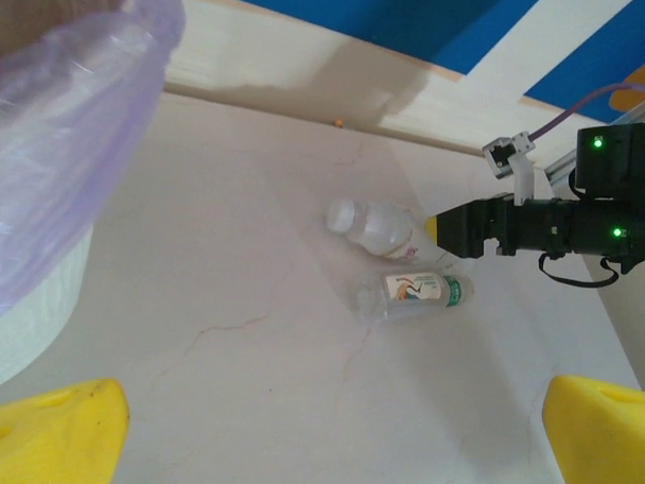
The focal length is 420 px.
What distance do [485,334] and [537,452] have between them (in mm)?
154

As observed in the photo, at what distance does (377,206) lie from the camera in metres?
0.497

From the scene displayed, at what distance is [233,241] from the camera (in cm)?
45.6

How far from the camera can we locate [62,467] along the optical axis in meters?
0.074

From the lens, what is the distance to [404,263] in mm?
552

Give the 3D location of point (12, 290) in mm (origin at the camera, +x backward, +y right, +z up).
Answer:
(-113, -84, -13)

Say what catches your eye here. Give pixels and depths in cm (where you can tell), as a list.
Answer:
- clear bottle [369, 224]
- labelled bottle [417, 291]: 46.5 cm
- purple bag [62, 128]: 10.7 cm

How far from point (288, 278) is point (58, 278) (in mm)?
257

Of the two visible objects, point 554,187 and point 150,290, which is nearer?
point 150,290

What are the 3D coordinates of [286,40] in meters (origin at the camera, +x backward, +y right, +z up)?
(-0.492, -0.042, 0.237)

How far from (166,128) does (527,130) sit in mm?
611

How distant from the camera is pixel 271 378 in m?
0.408

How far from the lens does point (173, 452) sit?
0.344 metres

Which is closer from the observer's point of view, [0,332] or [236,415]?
[0,332]

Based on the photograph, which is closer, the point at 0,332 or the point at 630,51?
the point at 0,332

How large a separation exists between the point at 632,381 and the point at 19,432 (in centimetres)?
84.0

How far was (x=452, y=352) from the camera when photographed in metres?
0.524

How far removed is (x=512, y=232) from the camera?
17.55 inches
